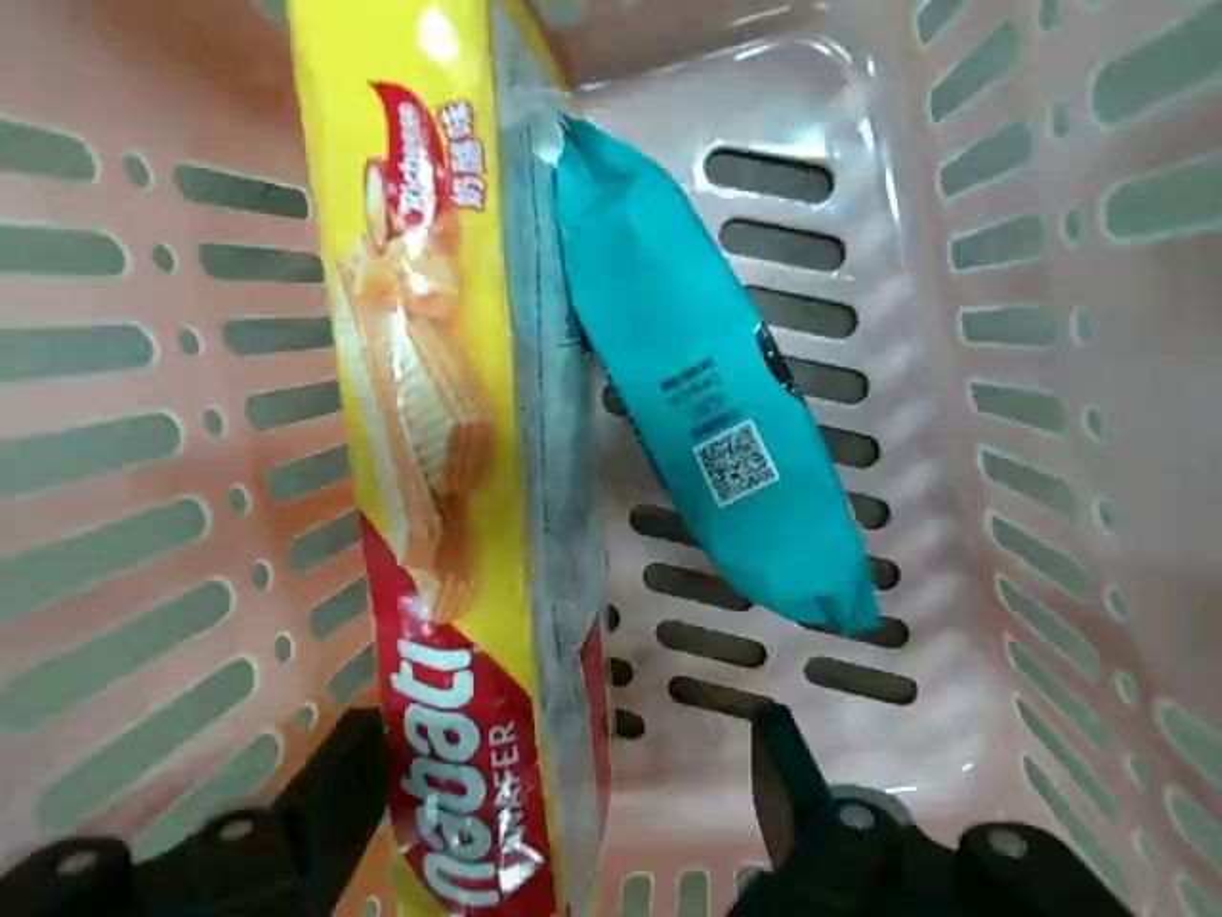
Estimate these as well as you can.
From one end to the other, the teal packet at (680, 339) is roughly 5 inches.
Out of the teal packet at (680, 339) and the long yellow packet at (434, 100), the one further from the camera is the teal packet.
